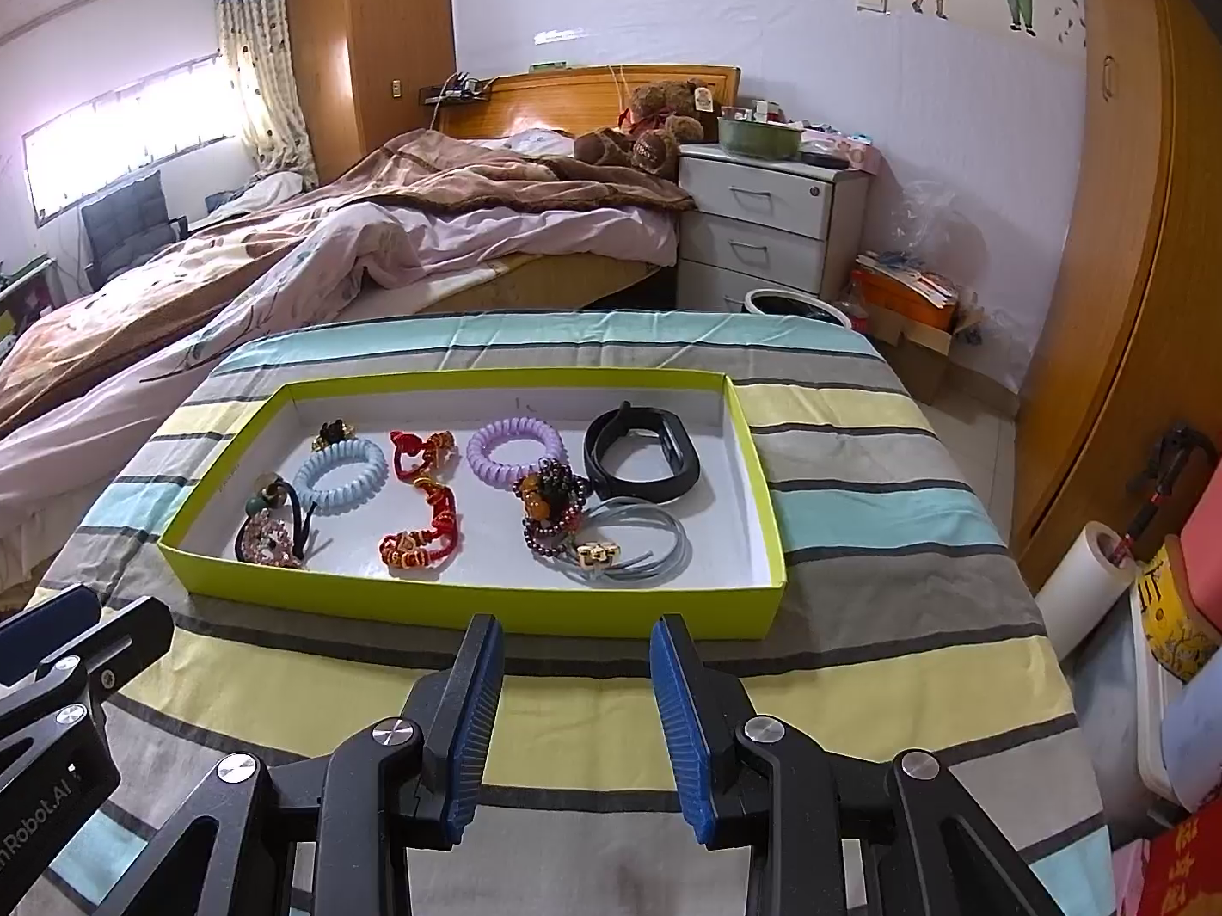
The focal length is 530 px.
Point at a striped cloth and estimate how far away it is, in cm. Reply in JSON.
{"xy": [579, 912], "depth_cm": 12.5}
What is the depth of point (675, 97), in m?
1.172
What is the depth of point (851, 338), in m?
0.388
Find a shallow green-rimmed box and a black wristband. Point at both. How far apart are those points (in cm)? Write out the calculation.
Shallow green-rimmed box: at (727, 594), depth ~ 17.5 cm
Black wristband: at (612, 423), depth ~ 27.8 cm
Offset in the image plane ~ 8.0 cm
Depth offset = 27.8 - 17.5 = 10.3 cm
Straight-line distance = sqrt(offset in the image plane**2 + depth offset**2) = sqrt(8.0**2 + 10.3**2) = 13.0 cm
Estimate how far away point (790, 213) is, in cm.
100.4
